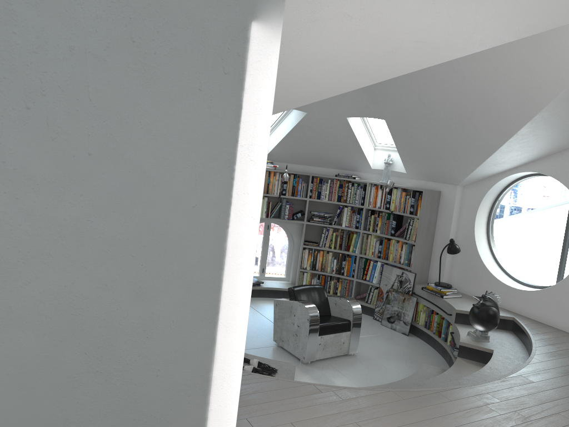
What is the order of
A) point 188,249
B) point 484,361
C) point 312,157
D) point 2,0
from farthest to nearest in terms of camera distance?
1. point 312,157
2. point 484,361
3. point 188,249
4. point 2,0

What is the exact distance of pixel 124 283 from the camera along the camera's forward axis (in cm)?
211

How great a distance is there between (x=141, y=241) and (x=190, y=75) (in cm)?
74

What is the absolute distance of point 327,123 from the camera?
23.1 ft

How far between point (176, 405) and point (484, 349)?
13.3ft

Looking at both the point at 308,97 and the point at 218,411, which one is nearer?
the point at 218,411

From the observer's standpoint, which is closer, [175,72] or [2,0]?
[2,0]

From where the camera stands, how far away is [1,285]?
187cm

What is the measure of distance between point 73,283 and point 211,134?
0.85 metres

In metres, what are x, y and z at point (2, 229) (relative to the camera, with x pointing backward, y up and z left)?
(-1.85, -0.12, 1.06)

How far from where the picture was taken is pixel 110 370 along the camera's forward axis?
2128 mm

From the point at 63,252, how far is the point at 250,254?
0.84 meters

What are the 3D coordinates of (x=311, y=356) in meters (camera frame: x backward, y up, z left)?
(-5.56, -1.77, -0.30)

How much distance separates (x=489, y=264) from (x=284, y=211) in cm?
309

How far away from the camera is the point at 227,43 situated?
2.19 metres

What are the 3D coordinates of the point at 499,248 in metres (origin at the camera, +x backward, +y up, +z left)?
(-25.05, -2.52, -10.95)

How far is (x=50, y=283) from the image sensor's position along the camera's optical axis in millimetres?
1958

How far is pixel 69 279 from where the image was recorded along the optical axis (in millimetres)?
1992

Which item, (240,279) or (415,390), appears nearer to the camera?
(240,279)

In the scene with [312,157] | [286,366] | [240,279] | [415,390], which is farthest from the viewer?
[312,157]

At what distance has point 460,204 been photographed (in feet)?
22.9

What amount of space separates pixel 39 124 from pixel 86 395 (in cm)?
114

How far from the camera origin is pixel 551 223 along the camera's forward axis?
77.6 ft
